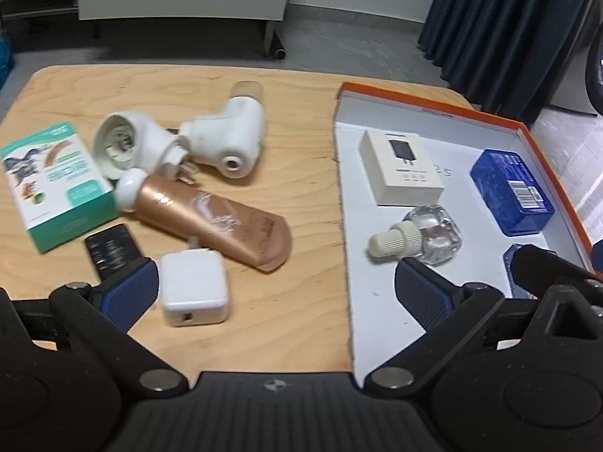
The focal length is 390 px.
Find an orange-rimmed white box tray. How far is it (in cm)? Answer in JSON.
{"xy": [391, 326], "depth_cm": 24.7}
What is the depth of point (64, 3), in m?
1.031
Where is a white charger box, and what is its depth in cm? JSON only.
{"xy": [400, 166], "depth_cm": 32.9}
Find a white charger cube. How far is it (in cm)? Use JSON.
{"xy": [193, 287], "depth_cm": 22.1}
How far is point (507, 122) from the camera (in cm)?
39.4
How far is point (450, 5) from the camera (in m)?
1.373
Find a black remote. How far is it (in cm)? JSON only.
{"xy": [114, 250], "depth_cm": 23.6}
